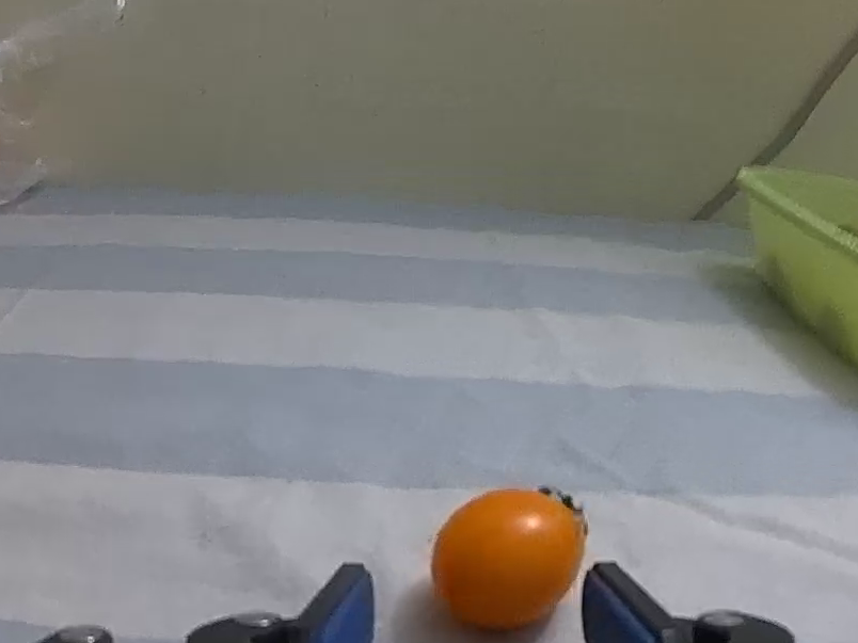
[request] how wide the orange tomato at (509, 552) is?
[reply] around 31 millimeters
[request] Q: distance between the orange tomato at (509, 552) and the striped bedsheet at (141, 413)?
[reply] around 133 millimeters
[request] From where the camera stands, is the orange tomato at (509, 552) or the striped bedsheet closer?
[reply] the orange tomato
